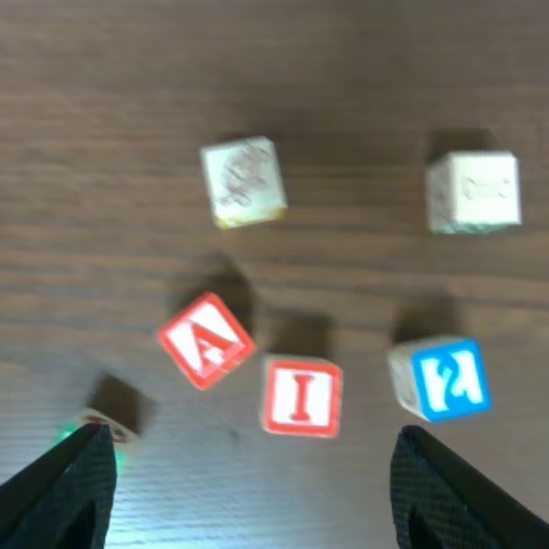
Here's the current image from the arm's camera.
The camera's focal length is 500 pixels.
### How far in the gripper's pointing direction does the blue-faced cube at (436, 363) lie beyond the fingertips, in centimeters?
Approx. 10.0 cm.

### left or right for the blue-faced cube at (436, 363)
Right, no doubt.

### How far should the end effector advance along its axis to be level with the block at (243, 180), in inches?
Approximately 5.4 in.

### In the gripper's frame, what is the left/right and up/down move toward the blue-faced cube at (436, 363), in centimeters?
Go 8.0 cm right and 5.3 cm down.

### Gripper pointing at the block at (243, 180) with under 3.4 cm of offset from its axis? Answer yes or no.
yes

